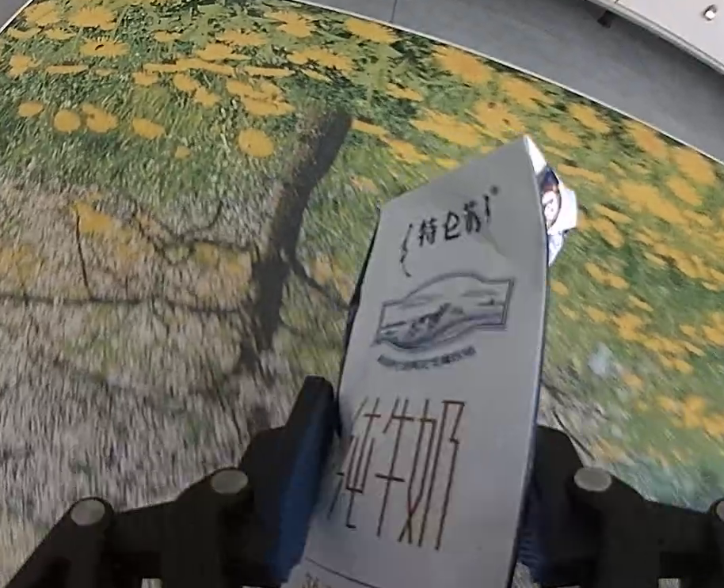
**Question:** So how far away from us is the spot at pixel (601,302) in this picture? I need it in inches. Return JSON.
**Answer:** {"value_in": 7.8}

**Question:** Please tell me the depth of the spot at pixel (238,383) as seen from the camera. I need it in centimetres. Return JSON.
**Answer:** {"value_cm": 15.5}

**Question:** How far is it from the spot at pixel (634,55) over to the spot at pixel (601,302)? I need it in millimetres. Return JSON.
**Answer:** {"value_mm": 1463}

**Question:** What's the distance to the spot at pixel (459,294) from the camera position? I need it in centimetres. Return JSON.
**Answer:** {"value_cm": 10.3}

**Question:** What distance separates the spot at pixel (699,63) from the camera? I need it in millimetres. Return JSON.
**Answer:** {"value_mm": 1356}

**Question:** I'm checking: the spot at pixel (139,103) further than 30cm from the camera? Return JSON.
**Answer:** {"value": false}

